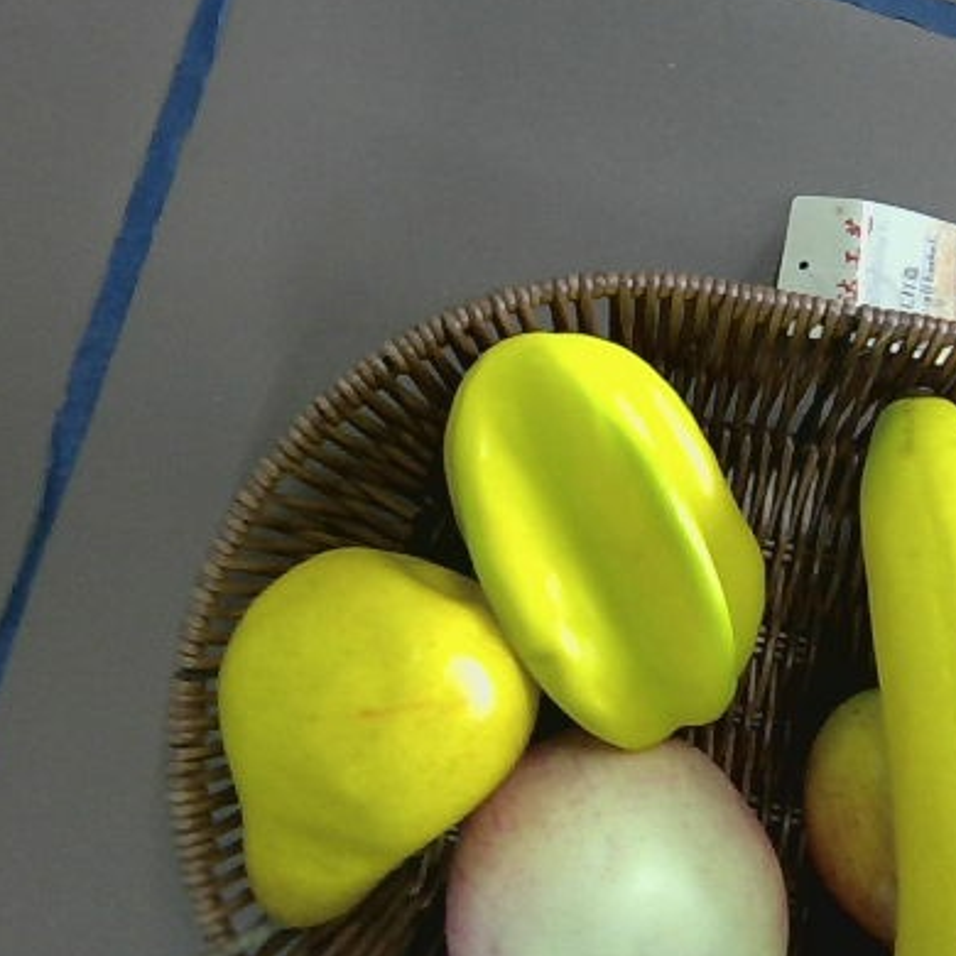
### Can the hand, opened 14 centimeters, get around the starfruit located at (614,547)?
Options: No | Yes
Yes

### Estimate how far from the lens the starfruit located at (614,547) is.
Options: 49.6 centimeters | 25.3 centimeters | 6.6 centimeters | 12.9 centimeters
25.3 centimeters

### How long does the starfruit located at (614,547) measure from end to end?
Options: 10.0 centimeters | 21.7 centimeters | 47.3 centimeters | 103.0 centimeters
10.0 centimeters

